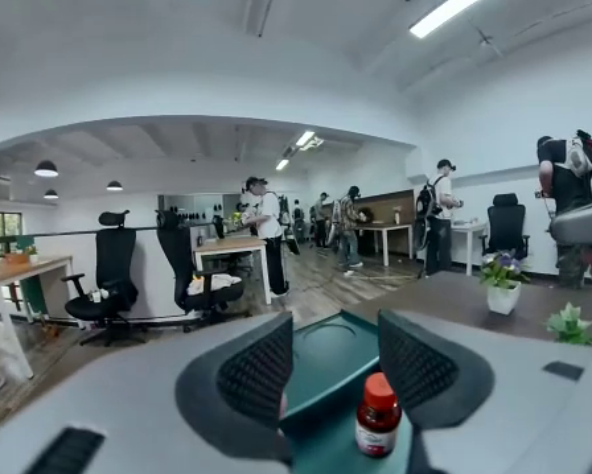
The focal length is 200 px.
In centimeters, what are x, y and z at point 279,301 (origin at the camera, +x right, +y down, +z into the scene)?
(-21.7, 80.8, 249.5)

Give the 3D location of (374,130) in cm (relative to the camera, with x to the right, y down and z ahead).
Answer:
(112.6, -159.4, 254.2)

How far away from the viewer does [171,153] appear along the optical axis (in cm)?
541.4

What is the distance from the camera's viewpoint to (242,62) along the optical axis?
1914 millimetres

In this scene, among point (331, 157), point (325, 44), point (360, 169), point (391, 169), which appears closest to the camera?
point (325, 44)

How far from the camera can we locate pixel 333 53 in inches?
86.63

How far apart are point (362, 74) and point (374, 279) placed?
3.25m

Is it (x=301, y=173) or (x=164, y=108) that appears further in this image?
(x=301, y=173)

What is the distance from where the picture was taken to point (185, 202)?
5857 millimetres

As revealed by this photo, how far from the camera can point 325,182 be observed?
6083 mm

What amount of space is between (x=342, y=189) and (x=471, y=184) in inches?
149.09

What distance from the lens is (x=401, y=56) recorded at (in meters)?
1.98

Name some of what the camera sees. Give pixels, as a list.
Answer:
- bottle [375, 412]

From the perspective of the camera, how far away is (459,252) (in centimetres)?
266.2

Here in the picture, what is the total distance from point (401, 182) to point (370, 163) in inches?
44.80

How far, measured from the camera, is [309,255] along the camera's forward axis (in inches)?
208.77

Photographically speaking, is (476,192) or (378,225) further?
(378,225)

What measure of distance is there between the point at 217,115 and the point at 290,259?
368.2 centimetres
